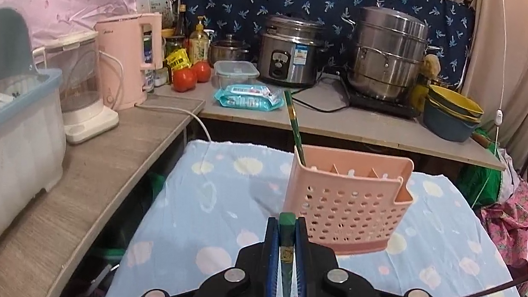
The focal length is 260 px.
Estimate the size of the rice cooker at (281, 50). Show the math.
Actual size ≈ 20.7 cm
Edges: (260, 46), (315, 57)
Size in the image = √((315 − 260)² + (57 − 46)²) = 56 px
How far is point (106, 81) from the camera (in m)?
0.530
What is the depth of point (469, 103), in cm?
83.8
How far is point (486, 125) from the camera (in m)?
1.103
